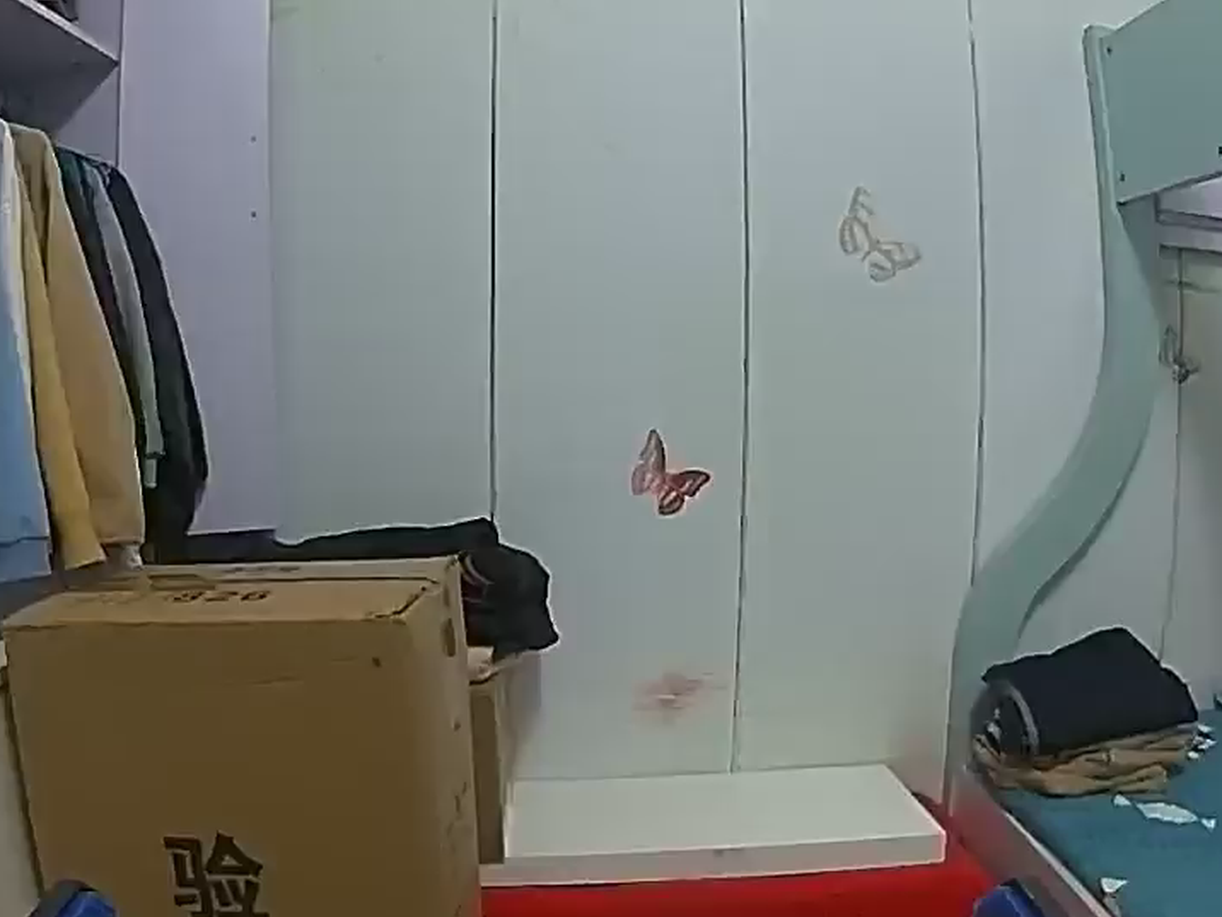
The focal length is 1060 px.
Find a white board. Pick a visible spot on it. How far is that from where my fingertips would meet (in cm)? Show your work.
Where the fingertips would meet: at (553, 871), depth ~ 13.1 cm
White board: at (620, 224), depth ~ 160.1 cm
Ahead = object depth - fingertip depth = 160.1 - 13.1 = 147.0 cm
Right of the fingertips ~ 10.3 cm
Down from the fingertips ~ -62.1 cm
Total distance = sqrt(ahead**2 + right**2 + down**2) = sqrt(147.0**2 + 10.3**2 + (-62.1)**2) = 159.9 cm
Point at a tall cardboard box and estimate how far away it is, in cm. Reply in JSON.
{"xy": [241, 748], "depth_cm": 98.4}
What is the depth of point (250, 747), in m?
0.98
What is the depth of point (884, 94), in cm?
154.8
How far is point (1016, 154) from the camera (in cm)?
155.6
